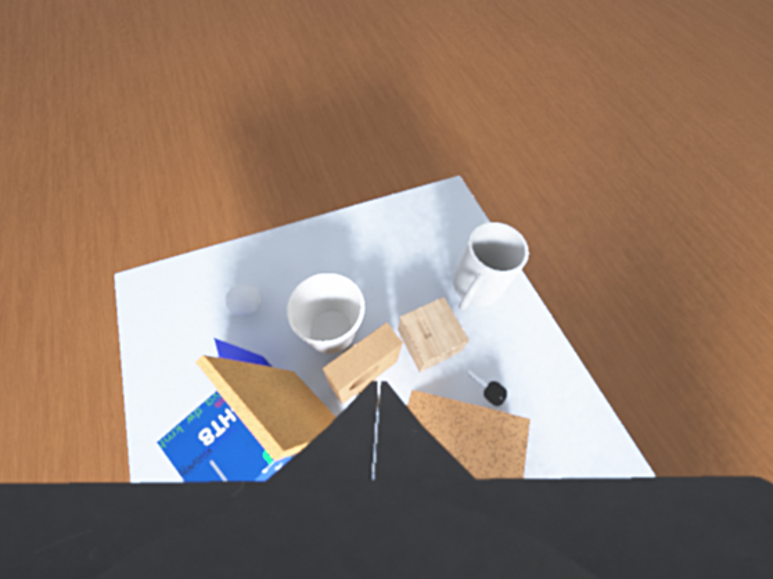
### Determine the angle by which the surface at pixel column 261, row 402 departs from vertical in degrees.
13°

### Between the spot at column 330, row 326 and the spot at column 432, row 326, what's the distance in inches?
5.4 inches

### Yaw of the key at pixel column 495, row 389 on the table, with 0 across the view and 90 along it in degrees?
41°

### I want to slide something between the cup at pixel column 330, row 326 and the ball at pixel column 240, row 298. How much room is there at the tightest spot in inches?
2.5 inches

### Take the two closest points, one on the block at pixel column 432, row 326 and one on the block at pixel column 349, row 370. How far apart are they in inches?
0.8 inches

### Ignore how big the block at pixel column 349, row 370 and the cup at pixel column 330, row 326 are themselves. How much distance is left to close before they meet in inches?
0.5 inches

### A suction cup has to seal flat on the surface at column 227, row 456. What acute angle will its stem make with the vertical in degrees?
0°

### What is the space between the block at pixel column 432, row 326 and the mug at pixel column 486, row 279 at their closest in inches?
0.5 inches

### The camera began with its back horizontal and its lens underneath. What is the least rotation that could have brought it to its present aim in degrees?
25°

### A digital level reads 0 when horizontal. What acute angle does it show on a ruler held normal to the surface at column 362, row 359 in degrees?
90°

